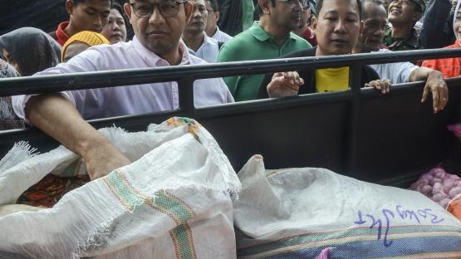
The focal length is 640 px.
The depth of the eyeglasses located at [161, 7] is 165.2 centimeters.
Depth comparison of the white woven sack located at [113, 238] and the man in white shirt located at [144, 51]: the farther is the man in white shirt.
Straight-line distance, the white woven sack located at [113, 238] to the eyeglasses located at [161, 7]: 73.2 centimeters.
